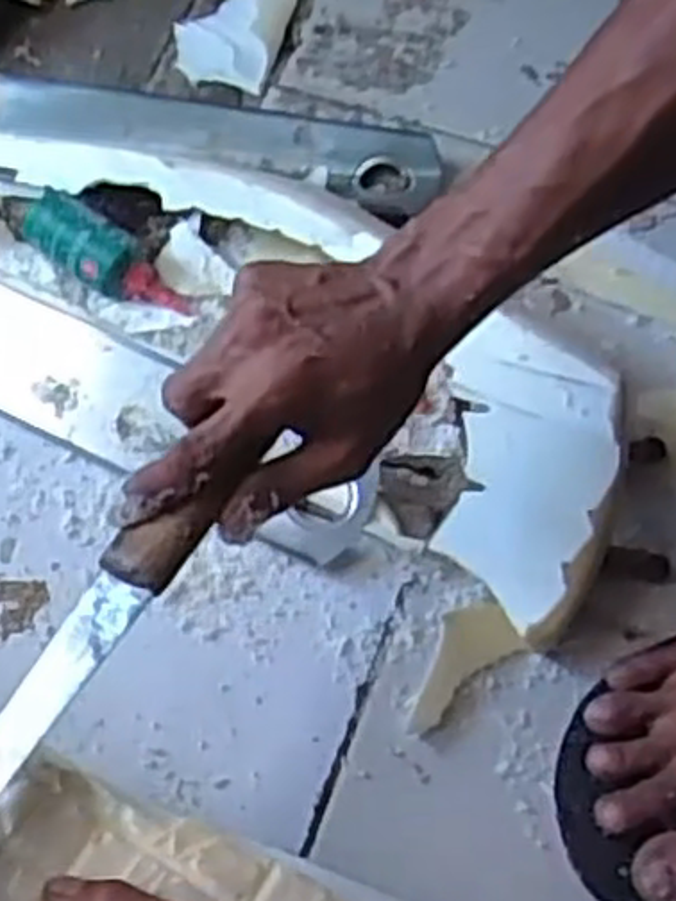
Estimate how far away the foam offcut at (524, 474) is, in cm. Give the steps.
Opposite edges: (547, 331), (518, 628)
Actual size ≈ 16.2 cm
Size in pixels = √((547 - 518)² + (628 - 331)²) = 298 px
Focal length ≈ 1180 px
Distance = focal length · actual size / size in pixels = 1180 · 16.2 / 298 = 64.1 cm
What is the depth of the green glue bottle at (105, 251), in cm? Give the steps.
Opposite edges: (24, 210), (192, 311)
Actual size ≈ 12.5 cm
Size in pixels = √((192 - 24)² + (311 - 210)²) = 196 px
Distance = focal length · actual size / size in pixels = 1180 · 12.5 / 196 = 75.3 cm
